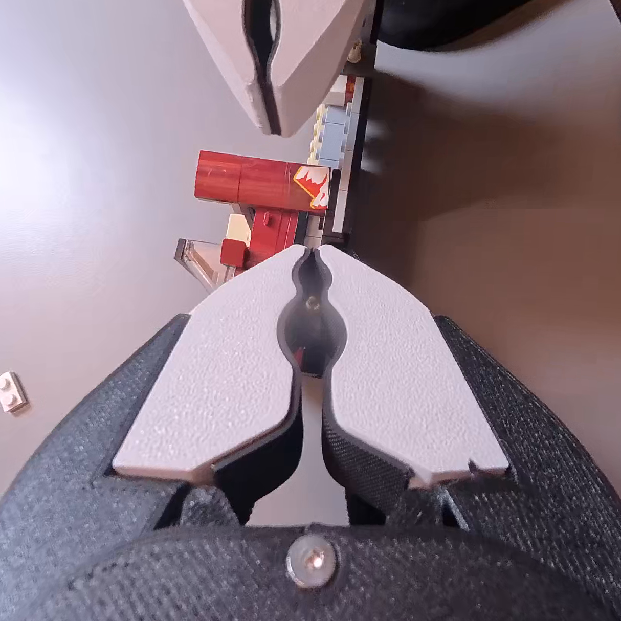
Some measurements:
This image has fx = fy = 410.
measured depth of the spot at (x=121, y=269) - 205 mm
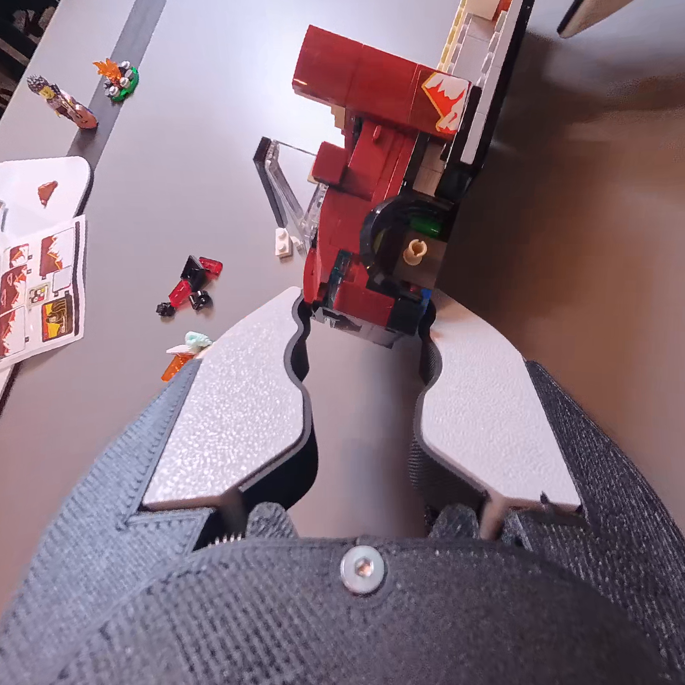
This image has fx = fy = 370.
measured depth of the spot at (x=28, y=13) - 1581 mm
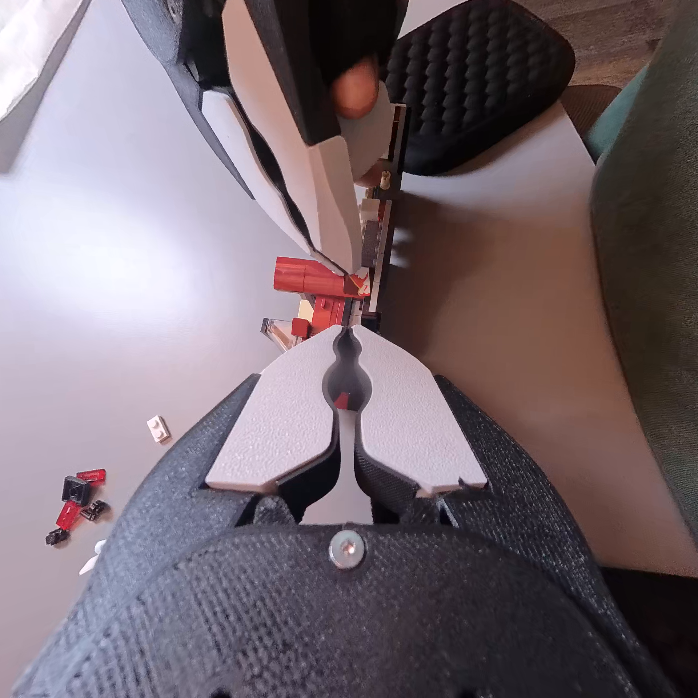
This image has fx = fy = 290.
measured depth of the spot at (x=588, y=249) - 215 mm
